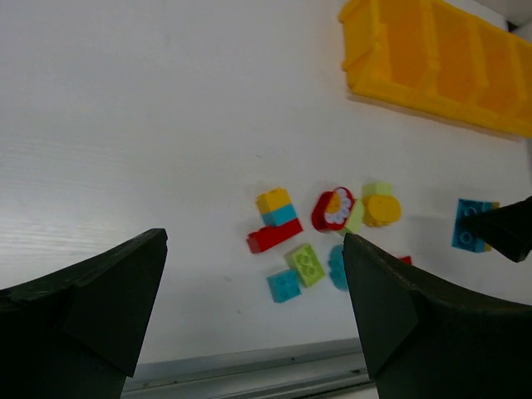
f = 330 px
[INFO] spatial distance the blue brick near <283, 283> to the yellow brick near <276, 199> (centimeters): 10.1
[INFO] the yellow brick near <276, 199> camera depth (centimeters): 39.3
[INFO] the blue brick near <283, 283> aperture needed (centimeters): 3.5
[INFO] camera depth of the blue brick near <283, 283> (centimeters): 39.2
